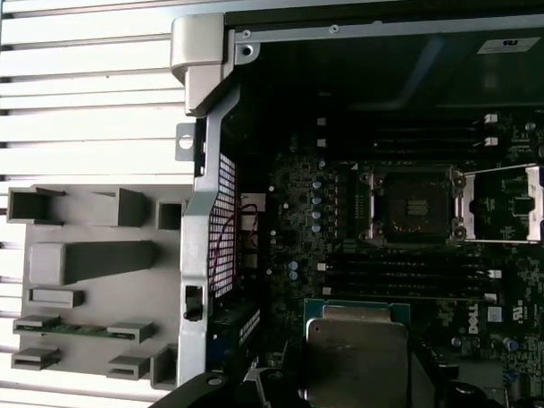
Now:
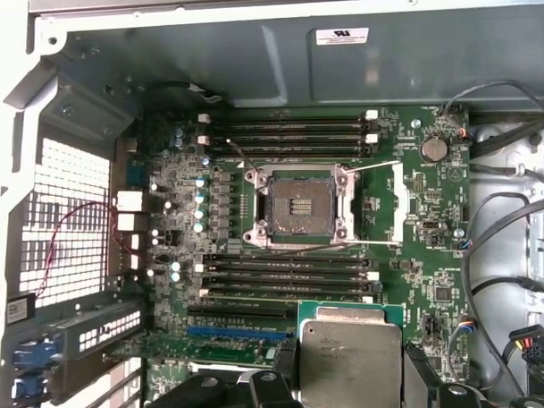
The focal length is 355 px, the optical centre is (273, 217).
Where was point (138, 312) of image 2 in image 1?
[259, 310]
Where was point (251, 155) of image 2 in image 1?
[365, 157]
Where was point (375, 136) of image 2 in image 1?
[495, 139]
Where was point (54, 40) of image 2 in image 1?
[247, 51]
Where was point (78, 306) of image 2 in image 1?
[221, 304]
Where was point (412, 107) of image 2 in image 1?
[525, 111]
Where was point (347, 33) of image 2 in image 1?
[516, 43]
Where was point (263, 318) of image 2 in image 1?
hidden
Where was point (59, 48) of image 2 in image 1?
[253, 58]
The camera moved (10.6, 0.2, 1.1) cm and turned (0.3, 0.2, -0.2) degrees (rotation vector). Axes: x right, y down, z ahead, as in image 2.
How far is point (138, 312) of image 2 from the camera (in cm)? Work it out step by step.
Match in image 1: (259, 310)
Lens distortion: small
With the camera's turn undone = (259, 310) rotated by (-0.3, -0.2, 0.2) degrees = (257, 312)
Shift in x = 257 - 138 = 119 px
Pixels from centre = 257 - 273 = -16 px
Depth = (focal length * move right - pixels from centre * move ahead) / shift = (355 * 10.6 - (-16) * 1.1) / 119 = (3763 - (-17.6)) / 119 = 3780.6 / 119 = 31.8 cm
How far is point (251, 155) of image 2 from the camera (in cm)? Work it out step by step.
Match in image 1: (365, 157)
Lens distortion: small
With the camera's turn undone = (365, 157) rotated by (-0.3, -0.2, 0.2) degrees = (364, 159)
Shift in x = 364 - 251 = 113 px
Pixels from centre = 364 - 273 = 91 px
Depth = (focal length * move right - pixels from centre * move ahead) / shift = (355 * 10.6 - 91 * 1.1) / 113 = (3763 - 100.1) / 113 = 3662.9 / 113 = 32.4 cm
